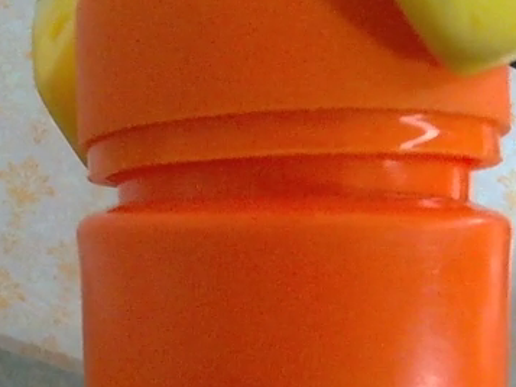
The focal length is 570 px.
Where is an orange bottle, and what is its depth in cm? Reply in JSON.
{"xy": [295, 273], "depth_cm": 5.1}
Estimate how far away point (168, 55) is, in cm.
5.4
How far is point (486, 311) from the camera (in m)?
0.059
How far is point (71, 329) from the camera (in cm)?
63.6
